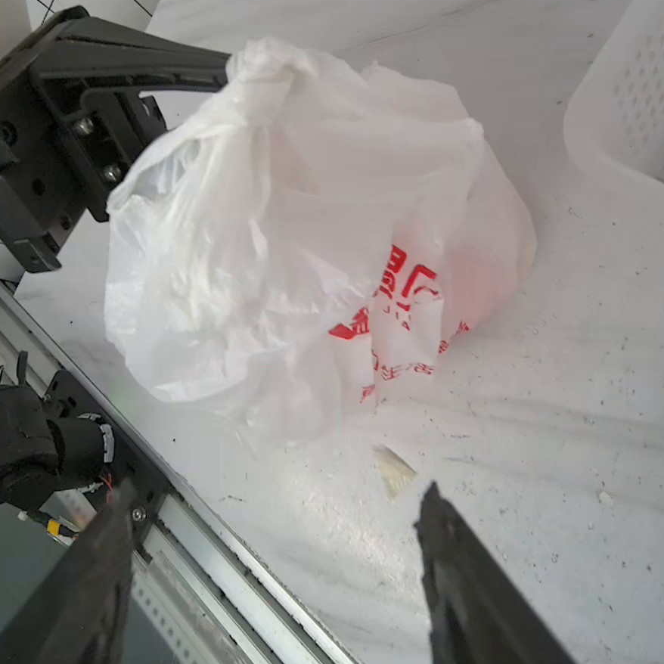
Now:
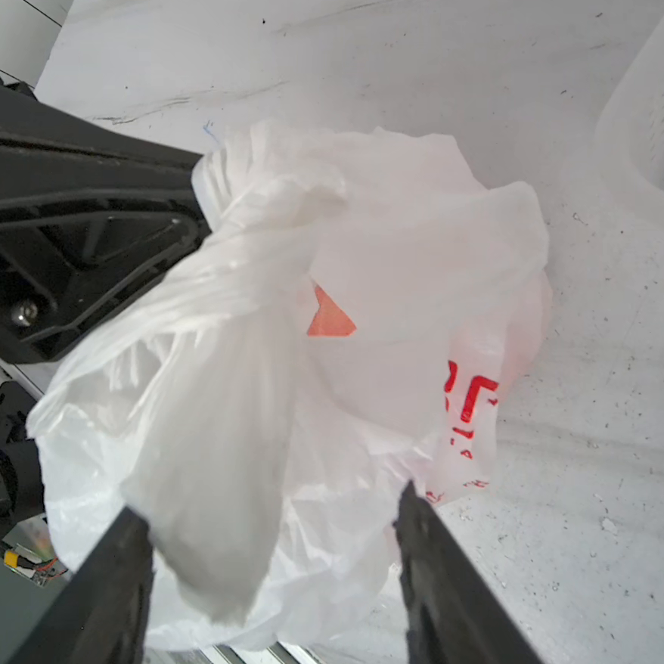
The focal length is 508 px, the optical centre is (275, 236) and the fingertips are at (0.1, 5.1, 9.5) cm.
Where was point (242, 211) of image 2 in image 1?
[244, 72]
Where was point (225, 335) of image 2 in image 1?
[229, 139]
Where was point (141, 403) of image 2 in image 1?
[176, 191]
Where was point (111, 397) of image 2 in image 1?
[158, 197]
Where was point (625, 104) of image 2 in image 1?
[589, 94]
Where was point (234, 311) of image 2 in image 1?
[235, 123]
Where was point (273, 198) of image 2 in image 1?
[261, 65]
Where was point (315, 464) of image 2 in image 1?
[280, 277]
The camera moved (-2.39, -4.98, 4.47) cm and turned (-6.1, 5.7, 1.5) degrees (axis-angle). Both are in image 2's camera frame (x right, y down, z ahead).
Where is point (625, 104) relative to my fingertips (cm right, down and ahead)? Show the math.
Match in image 1: (589, 94)
Lens distortion: small
With the camera's turn undone = (589, 94) rotated by (6.1, -5.7, -1.5) degrees = (528, 36)
Shift in x = 528 - 625 = -97 px
Pixels from centre = 528 - 275 = 253 px
Depth = (focal length * move right - pixels from centre * move ahead) / shift = (508 * (-2.39) - 253 * 4.47) / (-97) = (-1214.12 - 1130.91) / (-97) = -2345.03 / (-97) = 24.2 cm
Right of the camera: about 16.8 cm
Down from the camera: about -5.9 cm
Offset = (right, down, depth) - fingertips = (16.8, -5.9, 24.2) - (0.1, 5.1, 9.5) = (16.7, -11.0, 14.7) cm
Is that point where the fingertips would close? no
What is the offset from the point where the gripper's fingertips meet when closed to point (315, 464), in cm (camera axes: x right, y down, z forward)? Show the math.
Match in image 1: (280, 277)
Lens distortion: small
With the camera's turn undone = (280, 277) rotated by (6.1, -5.7, -1.5) degrees = (230, 223)
Shift in y = 223 - 464 = -241 px
Pixels from centre = 223 - 236 = -13 px
Depth = (focal length * move down - pixels from centre * move ahead) / shift = (508 * (-4.98) - (-13) * 4.47) / (-241) = (-2529.84 - (-58.11)) / (-241) = -2471.73 / (-241) = 10.3 cm
Right of the camera: about 0.8 cm
Down from the camera: about 4.3 cm
Offset = (right, down, depth) - fingertips = (0.8, 4.3, 10.3) - (0.1, 5.1, 9.5) = (0.7, -0.8, 0.8) cm
Is that point where the fingertips would close? maybe
